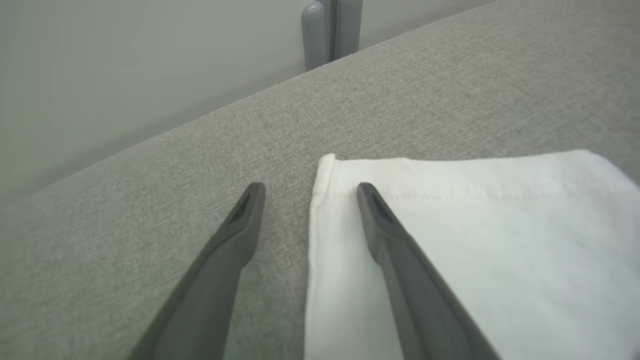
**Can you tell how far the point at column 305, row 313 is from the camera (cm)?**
I'd say 9 cm.

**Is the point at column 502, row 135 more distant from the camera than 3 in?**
yep

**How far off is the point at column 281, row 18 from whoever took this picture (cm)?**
That's 36 cm.

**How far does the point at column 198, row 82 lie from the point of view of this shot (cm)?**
Estimated at 39 cm.

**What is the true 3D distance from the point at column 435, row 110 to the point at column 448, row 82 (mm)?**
About 25 mm.

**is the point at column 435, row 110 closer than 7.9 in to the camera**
yep

